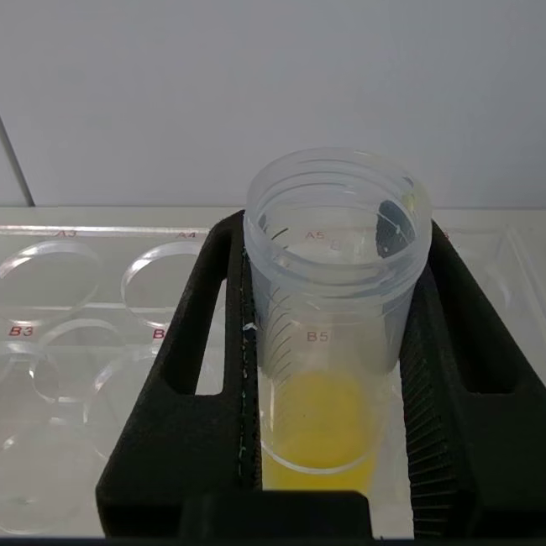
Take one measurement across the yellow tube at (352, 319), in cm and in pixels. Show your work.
Physical size ≈ 3.2 cm
Edge pixels: (256, 315), (406, 322)
Size in pixels = sqrt((406 - 256)^2 + (322 - 315)^2) = 150 px
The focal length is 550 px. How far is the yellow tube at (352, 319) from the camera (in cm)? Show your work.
Depth = focal length * physical size / size in pixels = 550 * 3.2 / 150 = 11.7 cm
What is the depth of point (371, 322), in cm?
11.2
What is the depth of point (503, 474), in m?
0.077
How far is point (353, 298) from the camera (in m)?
0.107
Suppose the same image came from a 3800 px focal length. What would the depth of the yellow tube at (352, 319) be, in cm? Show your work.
Depth = focal length * physical size / size in pixels = 3800 * 3.2 / 150 = 81.1 cm
